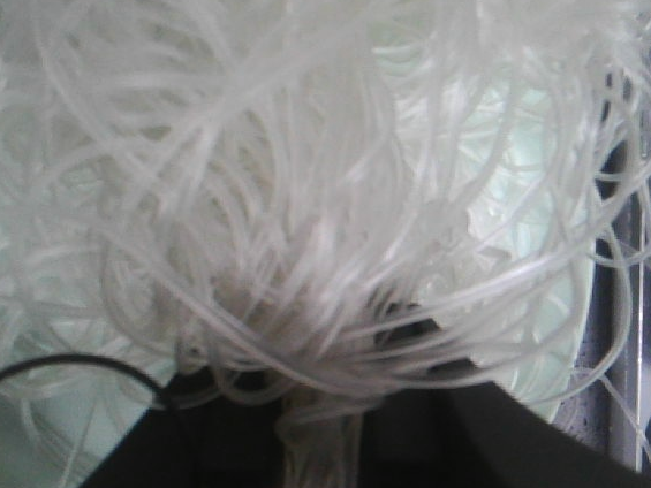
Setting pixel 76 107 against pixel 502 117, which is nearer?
pixel 76 107

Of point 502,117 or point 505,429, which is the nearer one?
point 505,429

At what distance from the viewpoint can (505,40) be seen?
0.123 metres

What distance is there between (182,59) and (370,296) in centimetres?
5.6

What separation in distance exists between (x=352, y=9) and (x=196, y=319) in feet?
0.207

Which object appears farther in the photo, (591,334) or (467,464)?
(591,334)

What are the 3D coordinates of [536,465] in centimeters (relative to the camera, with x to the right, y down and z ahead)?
(2.4, 2.5, 6.6)

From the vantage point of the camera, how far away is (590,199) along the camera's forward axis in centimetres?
16.0

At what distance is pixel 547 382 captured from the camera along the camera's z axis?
17.2 centimetres

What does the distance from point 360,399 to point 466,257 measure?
2.01 inches

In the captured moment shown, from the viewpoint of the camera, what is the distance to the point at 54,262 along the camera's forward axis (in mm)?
112

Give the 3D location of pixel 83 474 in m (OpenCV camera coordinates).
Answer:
(-0.053, 0.050, 0.126)

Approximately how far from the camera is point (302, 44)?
101 mm

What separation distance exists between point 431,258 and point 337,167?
0.028 meters

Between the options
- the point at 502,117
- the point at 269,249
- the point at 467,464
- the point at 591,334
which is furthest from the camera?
the point at 591,334

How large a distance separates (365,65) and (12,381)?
0.096 meters

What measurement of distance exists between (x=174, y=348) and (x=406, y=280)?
0.143ft

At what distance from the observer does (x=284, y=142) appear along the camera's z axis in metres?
0.100

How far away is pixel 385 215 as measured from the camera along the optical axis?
0.102 metres

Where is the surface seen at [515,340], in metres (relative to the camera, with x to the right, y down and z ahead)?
(0.055, 0.028, 0.167)

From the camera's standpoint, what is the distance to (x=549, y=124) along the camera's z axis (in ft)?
0.463

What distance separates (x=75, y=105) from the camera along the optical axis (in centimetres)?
10.4

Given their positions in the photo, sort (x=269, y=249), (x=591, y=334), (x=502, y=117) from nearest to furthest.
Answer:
(x=269, y=249) < (x=502, y=117) < (x=591, y=334)
